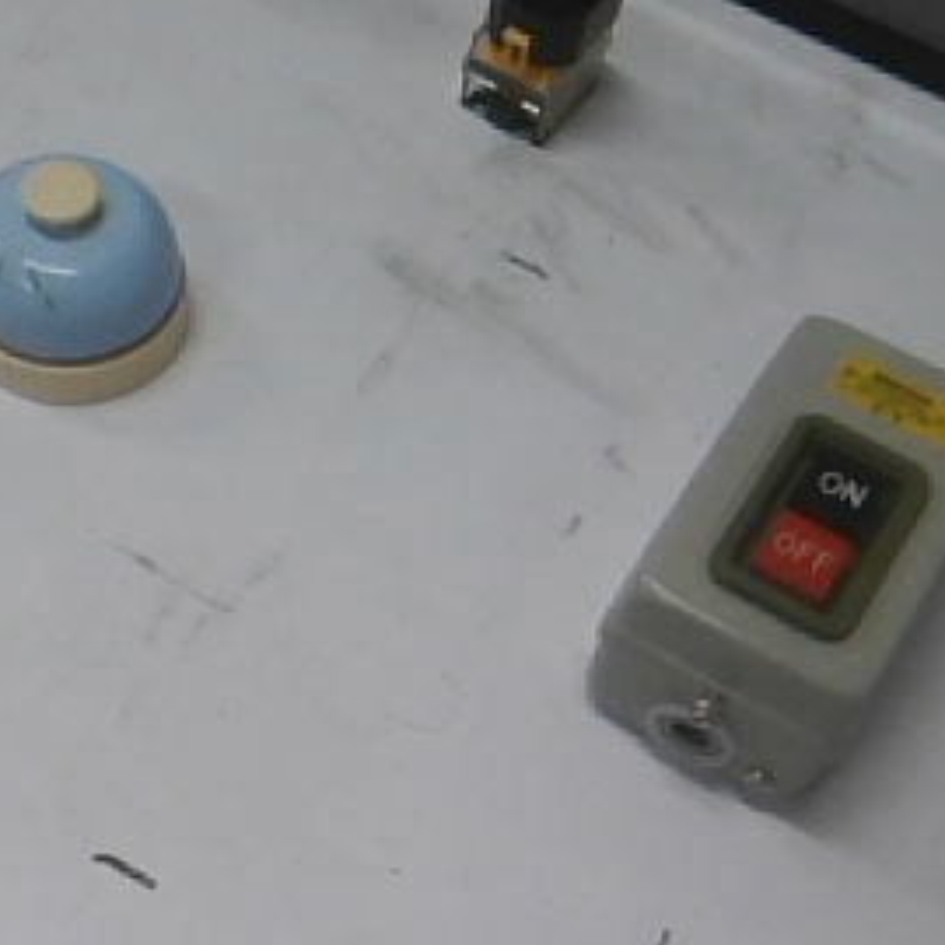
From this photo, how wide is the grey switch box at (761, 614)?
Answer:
55 millimeters
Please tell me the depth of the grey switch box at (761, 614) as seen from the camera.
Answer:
364 millimeters
